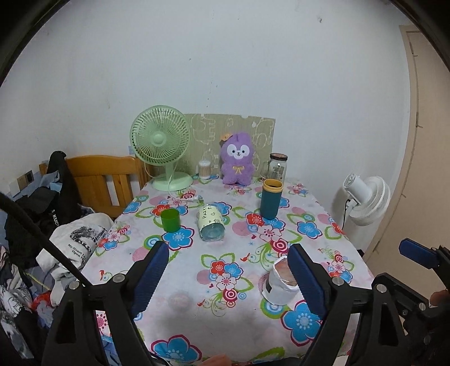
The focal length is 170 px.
the small green cup at (x=171, y=215) to the white fan at (x=371, y=194) straight line ... 91.5cm
camera range to the small green cup at (x=171, y=215) ... 45.1cm
the teal tumbler at (x=272, y=187) estimated length ... 12.2cm
